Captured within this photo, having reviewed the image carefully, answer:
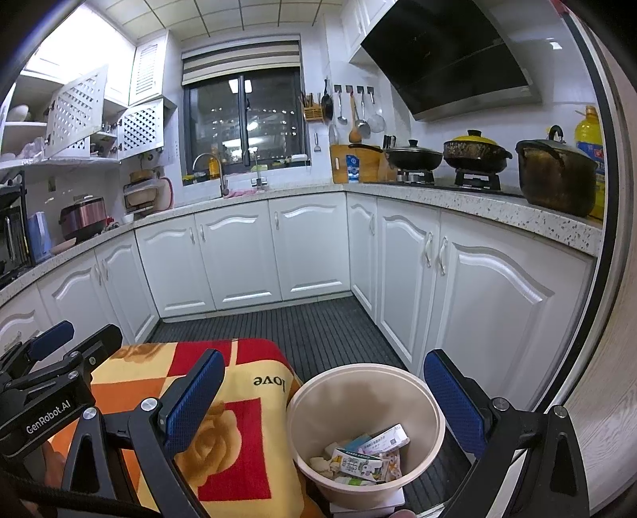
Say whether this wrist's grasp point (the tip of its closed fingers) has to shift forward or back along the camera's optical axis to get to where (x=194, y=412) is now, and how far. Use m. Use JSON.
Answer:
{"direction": "back", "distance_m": 0.051}

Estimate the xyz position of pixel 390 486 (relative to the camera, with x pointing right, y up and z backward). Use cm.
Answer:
(9.0, -26.2, -22.6)

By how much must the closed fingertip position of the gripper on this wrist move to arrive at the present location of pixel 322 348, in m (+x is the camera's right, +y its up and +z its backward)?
(0.006, -0.290, -1.080)

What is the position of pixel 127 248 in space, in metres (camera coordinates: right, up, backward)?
(-1.164, 0.212, -1.138)

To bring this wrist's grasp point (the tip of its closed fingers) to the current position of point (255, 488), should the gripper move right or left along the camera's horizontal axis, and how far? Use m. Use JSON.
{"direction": "left", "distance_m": 0.072}

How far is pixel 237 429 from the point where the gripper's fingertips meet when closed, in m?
0.236

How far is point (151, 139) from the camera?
1.202 metres

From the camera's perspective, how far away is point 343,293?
1.662m

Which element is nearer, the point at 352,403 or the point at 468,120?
the point at 352,403

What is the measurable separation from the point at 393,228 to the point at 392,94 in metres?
1.196

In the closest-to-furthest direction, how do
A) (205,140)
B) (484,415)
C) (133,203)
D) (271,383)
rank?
(484,415)
(271,383)
(133,203)
(205,140)

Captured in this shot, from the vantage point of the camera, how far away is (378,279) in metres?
1.127

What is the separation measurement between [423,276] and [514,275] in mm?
371

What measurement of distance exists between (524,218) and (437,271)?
14.09 inches

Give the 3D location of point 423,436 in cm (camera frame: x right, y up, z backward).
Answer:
(19.3, -29.0, -36.8)

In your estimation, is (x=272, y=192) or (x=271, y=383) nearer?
(x=271, y=383)

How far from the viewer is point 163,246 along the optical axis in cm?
130.4

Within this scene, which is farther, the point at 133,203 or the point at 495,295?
the point at 133,203

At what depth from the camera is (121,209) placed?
1394mm

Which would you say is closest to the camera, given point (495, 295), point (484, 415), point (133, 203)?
point (484, 415)

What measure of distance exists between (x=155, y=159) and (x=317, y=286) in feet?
5.624

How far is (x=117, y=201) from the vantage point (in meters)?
1.351

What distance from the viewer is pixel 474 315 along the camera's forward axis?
1.691 feet

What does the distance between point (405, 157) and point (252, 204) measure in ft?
2.860

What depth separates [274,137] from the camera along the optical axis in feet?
5.902

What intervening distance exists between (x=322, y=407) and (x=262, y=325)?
1.050m

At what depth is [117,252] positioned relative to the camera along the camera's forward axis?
40.37 inches
